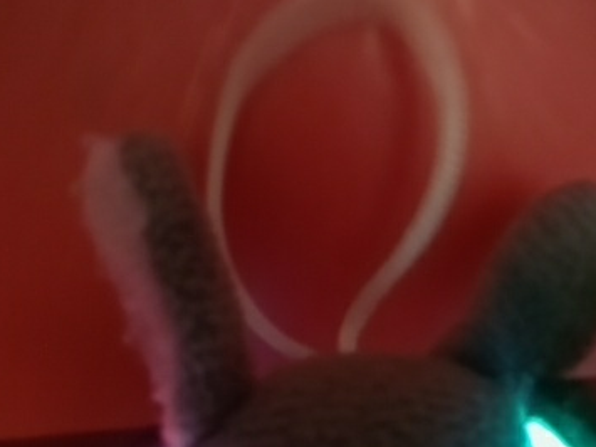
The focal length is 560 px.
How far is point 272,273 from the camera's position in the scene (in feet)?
0.33

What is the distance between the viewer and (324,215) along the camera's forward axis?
0.10 meters

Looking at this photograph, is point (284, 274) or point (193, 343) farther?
point (284, 274)

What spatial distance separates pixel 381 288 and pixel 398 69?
3.8cm

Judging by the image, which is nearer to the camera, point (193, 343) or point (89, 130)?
point (193, 343)

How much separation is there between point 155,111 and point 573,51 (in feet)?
0.23

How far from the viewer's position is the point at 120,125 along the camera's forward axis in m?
0.10

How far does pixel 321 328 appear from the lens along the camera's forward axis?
0.10 meters

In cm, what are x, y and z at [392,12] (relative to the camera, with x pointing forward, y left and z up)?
(9.0, -1.5, 3.4)

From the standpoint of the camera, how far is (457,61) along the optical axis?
0.297ft

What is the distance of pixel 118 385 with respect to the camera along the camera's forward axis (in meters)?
0.11

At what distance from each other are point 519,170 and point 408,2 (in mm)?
33

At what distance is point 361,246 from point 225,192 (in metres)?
0.03

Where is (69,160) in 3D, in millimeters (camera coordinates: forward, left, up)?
(99, 39, 11)

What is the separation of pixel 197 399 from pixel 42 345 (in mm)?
48

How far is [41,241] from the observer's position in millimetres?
103

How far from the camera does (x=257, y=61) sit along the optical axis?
9.3 cm

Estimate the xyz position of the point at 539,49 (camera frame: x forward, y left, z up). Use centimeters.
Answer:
(8.9, -3.9, 2.9)

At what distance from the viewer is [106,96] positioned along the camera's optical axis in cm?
9.6
